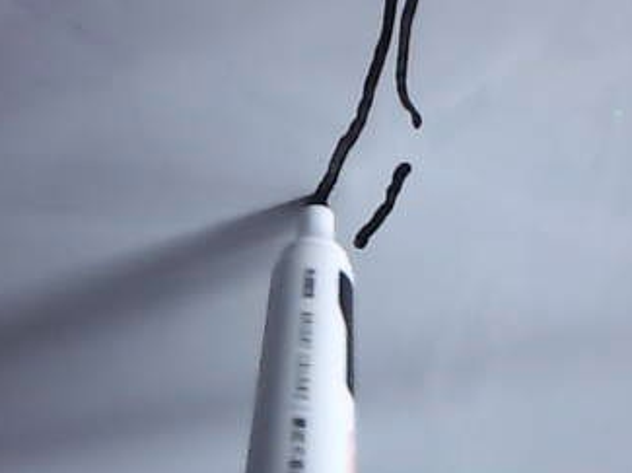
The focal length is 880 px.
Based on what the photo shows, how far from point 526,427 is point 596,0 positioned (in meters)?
0.10

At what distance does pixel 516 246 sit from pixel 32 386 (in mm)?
139

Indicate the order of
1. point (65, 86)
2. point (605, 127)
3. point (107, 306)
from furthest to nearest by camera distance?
point (107, 306)
point (65, 86)
point (605, 127)

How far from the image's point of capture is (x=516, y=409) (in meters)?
0.20

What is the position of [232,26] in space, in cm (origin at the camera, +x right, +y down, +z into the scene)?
(-1.5, -3.8, 16.2)

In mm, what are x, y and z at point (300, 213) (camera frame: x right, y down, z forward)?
(-3, -5, 176)

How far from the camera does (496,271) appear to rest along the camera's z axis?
0.18m

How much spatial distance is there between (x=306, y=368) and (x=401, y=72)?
5.7 cm

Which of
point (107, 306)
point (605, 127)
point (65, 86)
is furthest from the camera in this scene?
point (107, 306)

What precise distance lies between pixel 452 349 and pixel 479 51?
0.226 feet

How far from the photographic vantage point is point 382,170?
170mm

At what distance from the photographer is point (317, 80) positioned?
16.3 cm

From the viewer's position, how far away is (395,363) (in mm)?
198

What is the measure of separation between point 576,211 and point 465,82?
0.03 meters

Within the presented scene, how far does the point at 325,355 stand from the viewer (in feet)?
0.45

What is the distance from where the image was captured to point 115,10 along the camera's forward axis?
0.550 feet

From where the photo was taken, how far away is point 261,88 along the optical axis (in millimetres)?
168

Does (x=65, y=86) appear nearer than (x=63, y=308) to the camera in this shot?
Yes

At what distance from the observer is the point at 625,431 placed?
0.622 ft

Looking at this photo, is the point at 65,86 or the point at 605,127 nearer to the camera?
the point at 605,127

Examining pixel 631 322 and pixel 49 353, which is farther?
pixel 49 353

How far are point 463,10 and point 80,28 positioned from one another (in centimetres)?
7.3

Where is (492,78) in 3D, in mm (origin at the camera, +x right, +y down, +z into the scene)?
(31, -27, 153)
